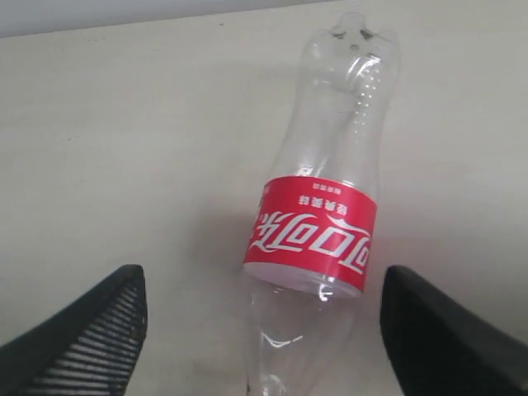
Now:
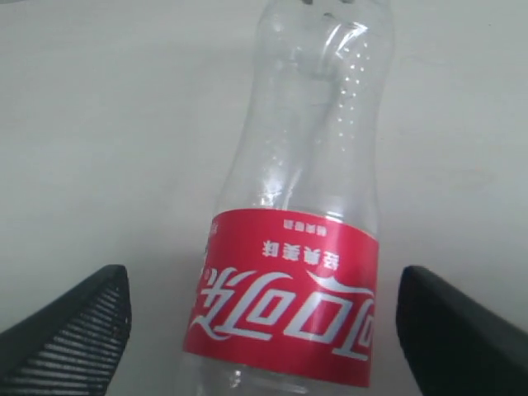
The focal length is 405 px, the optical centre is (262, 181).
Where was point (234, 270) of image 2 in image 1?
[280, 212]
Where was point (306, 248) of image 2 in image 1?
[326, 201]
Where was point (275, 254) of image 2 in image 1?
[306, 203]
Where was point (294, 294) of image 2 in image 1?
[317, 227]
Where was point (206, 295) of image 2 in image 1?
[261, 229]
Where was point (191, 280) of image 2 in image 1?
[244, 233]
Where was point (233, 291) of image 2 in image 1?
[278, 225]
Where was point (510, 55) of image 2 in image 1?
[492, 80]
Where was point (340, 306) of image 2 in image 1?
[345, 237]
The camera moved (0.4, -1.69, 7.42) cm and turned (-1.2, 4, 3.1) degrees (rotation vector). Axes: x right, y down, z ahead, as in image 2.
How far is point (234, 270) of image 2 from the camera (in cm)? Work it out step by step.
In image 1: (280, 212)
Lens distortion: small
Corrected for the turn = (280, 212) rotated by (1.2, -4, -3.1) degrees = (253, 203)
Disparity in y = 203 - 270 = -67 px
Pixels from centre = 203 - 181 = 22 px
Depth = (focal length * move down - pixels from centre * move ahead) / disparity = (405 * (-1.69) - 22 * 7.42) / (-67) = (-684.45 - 163.24) / (-67) = -847.69 / (-67) = 12.7 cm
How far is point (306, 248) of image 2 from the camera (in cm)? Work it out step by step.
In image 1: (326, 201)
Lens distortion: small
Corrected for the turn = (326, 201) rotated by (1.2, -4, -3.1) degrees = (298, 190)
Disparity in y = 190 - 248 = -58 px
Pixels from centre = 190 - 181 = 9 px
Depth = (focal length * move down - pixels from centre * move ahead) / disparity = (405 * (-1.69) - 9 * 7.42) / (-58) = (-684.45 - 66.78) / (-58) = -751.23 / (-58) = 13.0 cm
